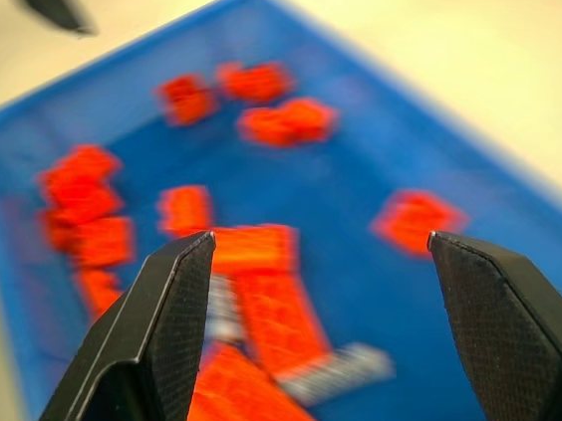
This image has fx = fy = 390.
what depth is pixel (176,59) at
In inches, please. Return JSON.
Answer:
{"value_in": 12.0}
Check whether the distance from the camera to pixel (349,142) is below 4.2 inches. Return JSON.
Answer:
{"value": false}
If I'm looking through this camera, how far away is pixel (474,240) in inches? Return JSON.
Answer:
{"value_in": 3.5}
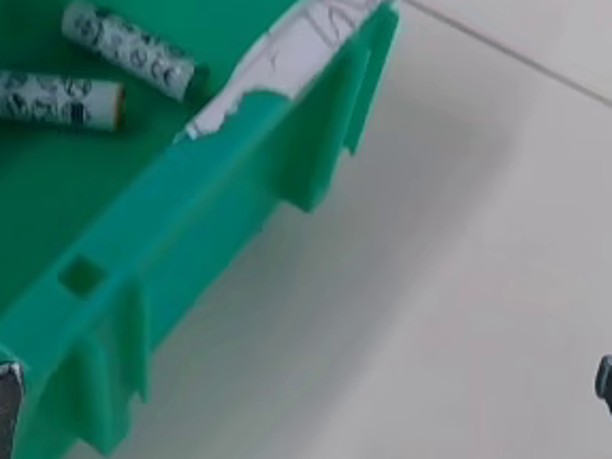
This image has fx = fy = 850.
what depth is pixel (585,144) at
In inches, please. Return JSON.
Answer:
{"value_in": 11.5}
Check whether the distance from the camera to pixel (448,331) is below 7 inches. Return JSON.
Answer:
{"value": false}
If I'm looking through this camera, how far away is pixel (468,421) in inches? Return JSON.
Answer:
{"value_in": 8.7}
